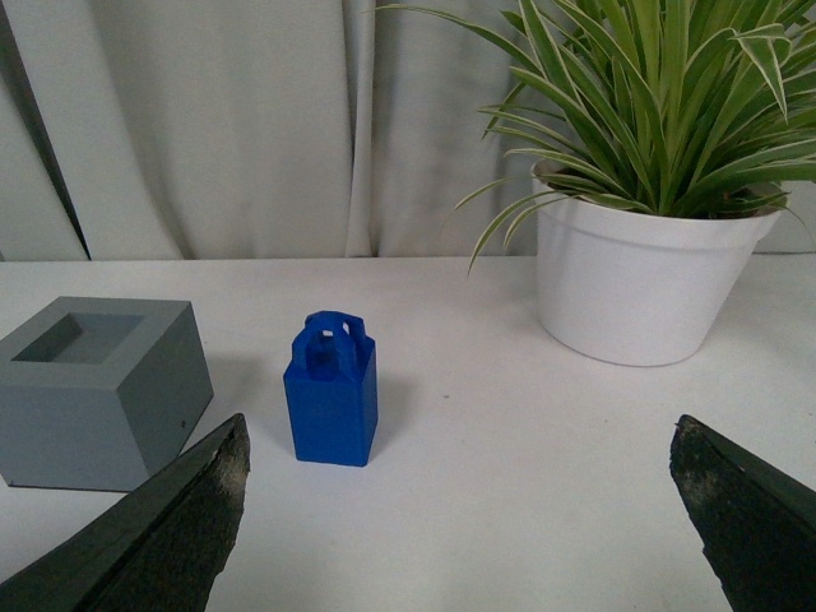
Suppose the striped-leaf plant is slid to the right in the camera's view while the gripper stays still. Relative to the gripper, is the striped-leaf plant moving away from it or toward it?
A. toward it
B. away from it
B

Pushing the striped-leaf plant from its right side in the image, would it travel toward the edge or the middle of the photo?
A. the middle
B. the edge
A

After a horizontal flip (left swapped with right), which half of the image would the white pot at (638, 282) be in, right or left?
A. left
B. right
A

